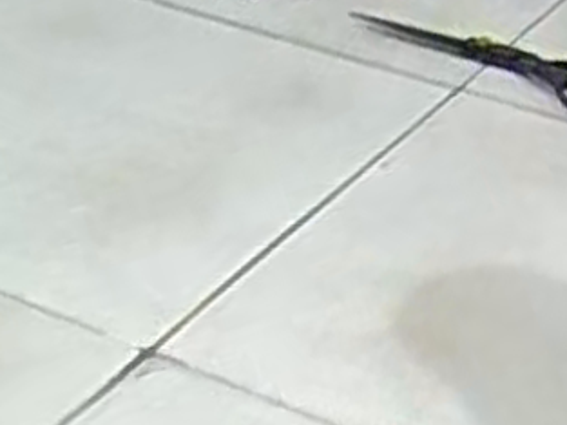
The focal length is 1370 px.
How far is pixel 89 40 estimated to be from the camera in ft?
3.348

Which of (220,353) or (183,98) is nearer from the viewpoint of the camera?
(220,353)

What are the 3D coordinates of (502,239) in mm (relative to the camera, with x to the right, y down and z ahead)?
(131, 16, 813)

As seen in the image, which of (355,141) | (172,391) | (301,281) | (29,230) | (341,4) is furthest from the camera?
(341,4)

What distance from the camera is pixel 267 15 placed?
1091mm

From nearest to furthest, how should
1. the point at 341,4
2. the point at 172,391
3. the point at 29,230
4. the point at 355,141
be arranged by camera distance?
the point at 172,391
the point at 29,230
the point at 355,141
the point at 341,4

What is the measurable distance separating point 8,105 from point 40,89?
0.099ft

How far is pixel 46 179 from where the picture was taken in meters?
0.875

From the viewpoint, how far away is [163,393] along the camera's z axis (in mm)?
670

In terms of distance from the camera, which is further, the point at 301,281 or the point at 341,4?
the point at 341,4

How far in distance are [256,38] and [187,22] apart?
0.055 m

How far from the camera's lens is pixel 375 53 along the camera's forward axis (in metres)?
1.047

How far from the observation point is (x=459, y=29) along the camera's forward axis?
1087mm

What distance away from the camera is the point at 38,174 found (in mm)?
877

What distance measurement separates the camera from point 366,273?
30.33 inches

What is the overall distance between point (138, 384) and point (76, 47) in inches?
15.80

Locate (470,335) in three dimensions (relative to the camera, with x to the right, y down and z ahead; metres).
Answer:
(0.101, 0.067, 0.736)

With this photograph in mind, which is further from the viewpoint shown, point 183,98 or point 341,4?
point 341,4

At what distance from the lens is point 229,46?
3.408ft

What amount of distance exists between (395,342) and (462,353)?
1.42 inches

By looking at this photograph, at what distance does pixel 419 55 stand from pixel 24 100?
303mm

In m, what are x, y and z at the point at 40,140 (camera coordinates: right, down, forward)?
(-0.159, -0.048, 0.908)

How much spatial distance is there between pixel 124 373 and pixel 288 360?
83 millimetres
